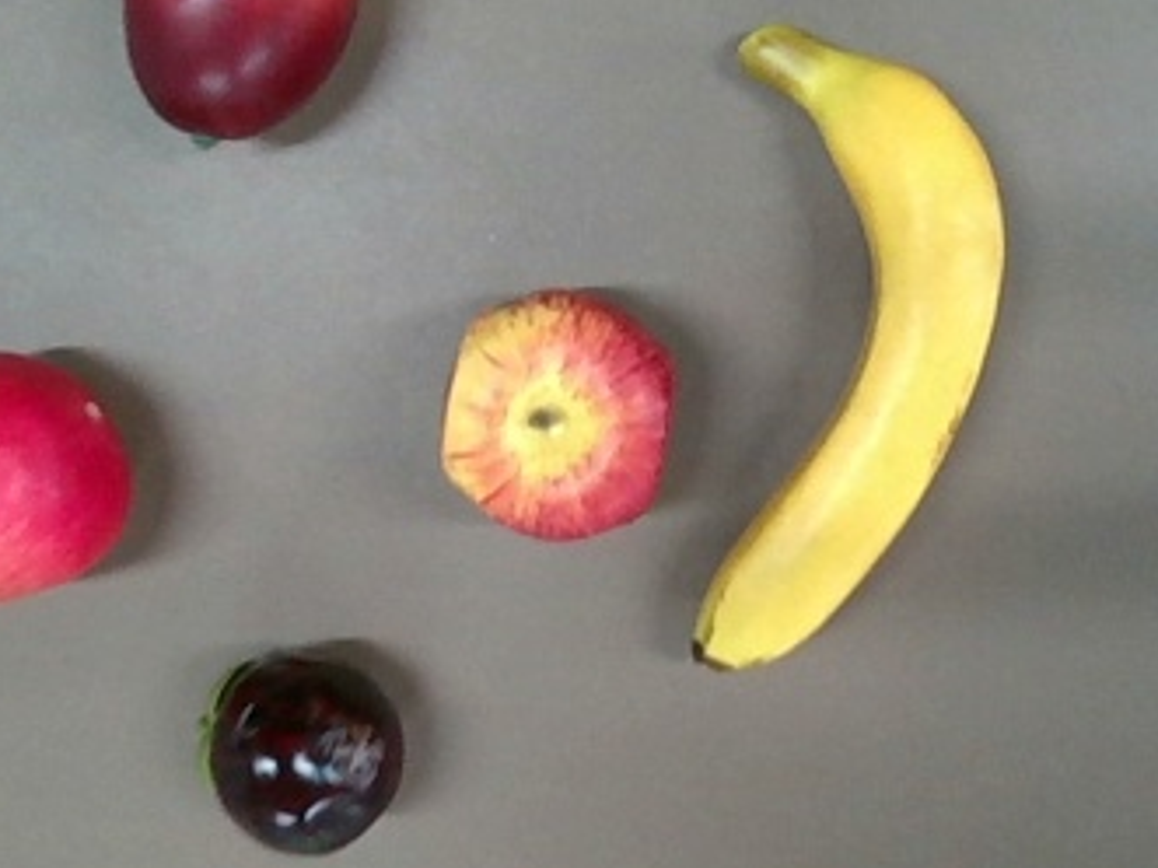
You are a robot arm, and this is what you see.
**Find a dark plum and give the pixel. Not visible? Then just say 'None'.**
(x=309, y=754)

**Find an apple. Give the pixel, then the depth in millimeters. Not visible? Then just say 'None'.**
(x=561, y=421), 368 millimeters

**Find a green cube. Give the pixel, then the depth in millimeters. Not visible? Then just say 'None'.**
None

